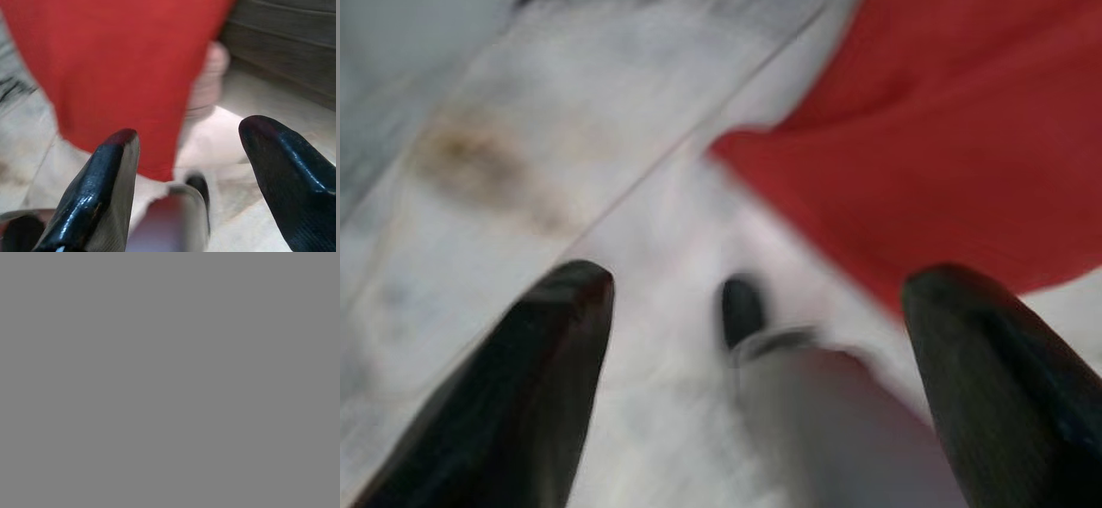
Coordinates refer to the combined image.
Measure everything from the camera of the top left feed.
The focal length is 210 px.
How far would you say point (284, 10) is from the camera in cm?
27.7

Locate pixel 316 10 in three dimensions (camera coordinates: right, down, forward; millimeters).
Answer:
(184, -138, 263)

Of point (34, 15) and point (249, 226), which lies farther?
point (249, 226)

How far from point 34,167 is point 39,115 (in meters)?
0.19

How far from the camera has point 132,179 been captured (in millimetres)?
87

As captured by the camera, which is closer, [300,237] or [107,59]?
[300,237]

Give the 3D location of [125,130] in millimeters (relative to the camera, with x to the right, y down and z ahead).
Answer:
(-17, 4, 89)

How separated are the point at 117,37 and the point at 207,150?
44.8 cm

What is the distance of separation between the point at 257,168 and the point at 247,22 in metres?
0.29

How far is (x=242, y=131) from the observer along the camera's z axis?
0.325ft

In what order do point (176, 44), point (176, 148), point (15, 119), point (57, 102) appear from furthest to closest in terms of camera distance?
point (15, 119) → point (176, 148) → point (57, 102) → point (176, 44)

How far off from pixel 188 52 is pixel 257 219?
53.1 cm

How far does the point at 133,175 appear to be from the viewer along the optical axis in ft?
0.30

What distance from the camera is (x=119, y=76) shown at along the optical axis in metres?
0.35

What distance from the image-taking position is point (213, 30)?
1.093 ft

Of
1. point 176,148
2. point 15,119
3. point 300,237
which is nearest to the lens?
point 300,237

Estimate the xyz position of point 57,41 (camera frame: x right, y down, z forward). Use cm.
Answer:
(-16.8, -12.4, 32.8)

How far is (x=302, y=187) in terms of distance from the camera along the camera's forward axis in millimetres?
60

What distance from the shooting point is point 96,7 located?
0.28 meters

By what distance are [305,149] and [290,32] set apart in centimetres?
29.9

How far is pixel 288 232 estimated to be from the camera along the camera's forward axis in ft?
0.23

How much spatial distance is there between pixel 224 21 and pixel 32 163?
79.7 cm

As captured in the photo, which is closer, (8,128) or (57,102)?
(57,102)
